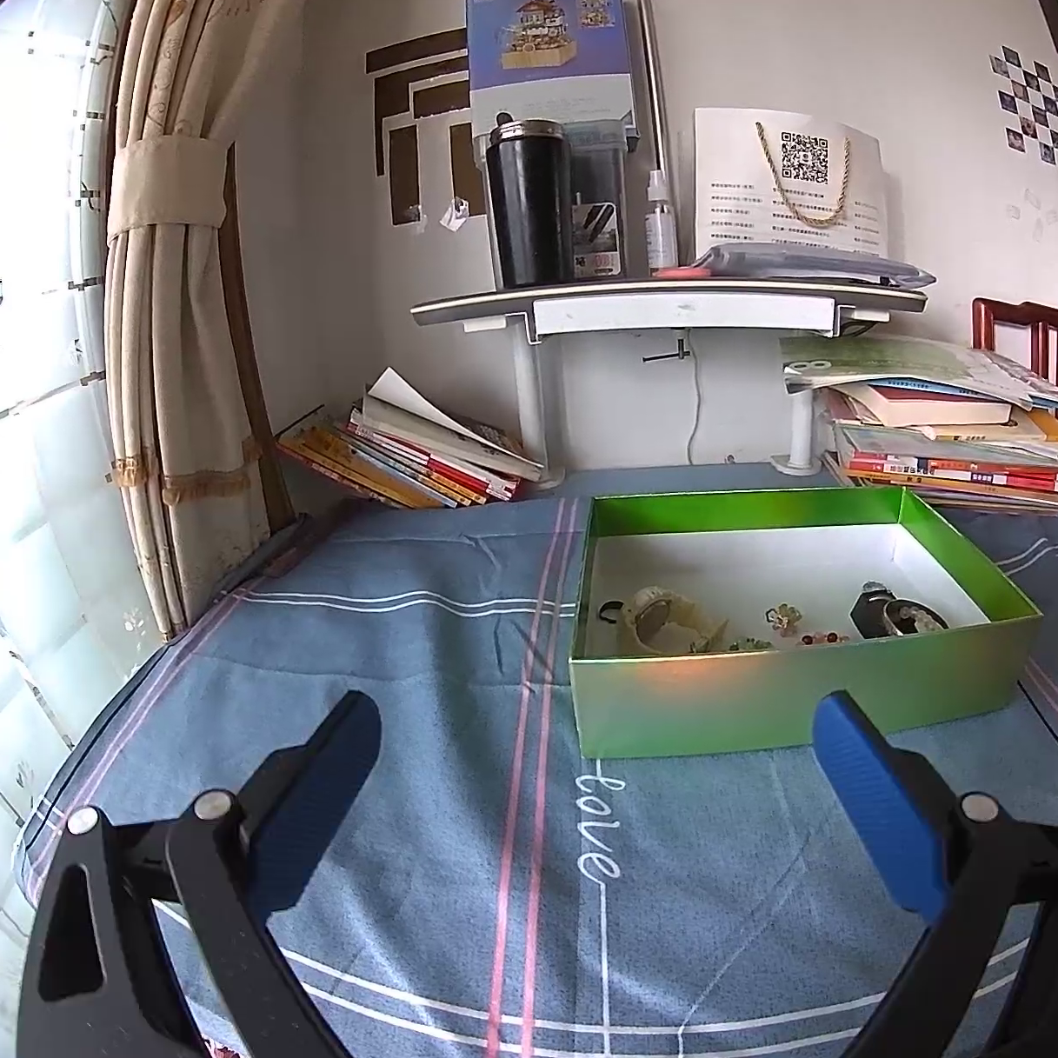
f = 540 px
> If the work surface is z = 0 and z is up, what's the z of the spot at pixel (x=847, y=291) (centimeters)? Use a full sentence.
The spot at pixel (x=847, y=291) is 23.2 cm above the work surface.
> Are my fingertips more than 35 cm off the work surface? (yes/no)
no
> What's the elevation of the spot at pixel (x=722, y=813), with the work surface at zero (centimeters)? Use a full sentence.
Relative to the work surface, the height of the spot at pixel (x=722, y=813) is 0.0 cm.
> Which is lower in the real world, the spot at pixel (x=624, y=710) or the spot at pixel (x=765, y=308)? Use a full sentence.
Of the spot at pixel (x=624, y=710) and the spot at pixel (x=765, y=308), the spot at pixel (x=624, y=710) is lower.
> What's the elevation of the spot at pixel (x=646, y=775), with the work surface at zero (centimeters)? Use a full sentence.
Measured up from the work surface, the spot at pixel (x=646, y=775) is at 0.0 cm.
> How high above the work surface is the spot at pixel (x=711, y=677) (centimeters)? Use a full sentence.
The spot at pixel (x=711, y=677) is 5.9 cm above the work surface.
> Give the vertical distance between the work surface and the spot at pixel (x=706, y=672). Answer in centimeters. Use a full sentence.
Relative to the work surface, the height of the spot at pixel (x=706, y=672) is 6.3 cm.
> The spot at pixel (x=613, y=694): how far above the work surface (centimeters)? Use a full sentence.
Measured up from the work surface, the spot at pixel (x=613, y=694) is at 5.1 cm.
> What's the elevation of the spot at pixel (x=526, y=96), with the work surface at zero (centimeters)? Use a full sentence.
Relative to the work surface, the height of the spot at pixel (x=526, y=96) is 48.8 cm.
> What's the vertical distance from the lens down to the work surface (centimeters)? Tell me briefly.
The camera is 23.2 cm above the work surface.
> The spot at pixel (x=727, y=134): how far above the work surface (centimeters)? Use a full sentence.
Relative to the work surface, the height of the spot at pixel (x=727, y=134) is 41.4 cm.
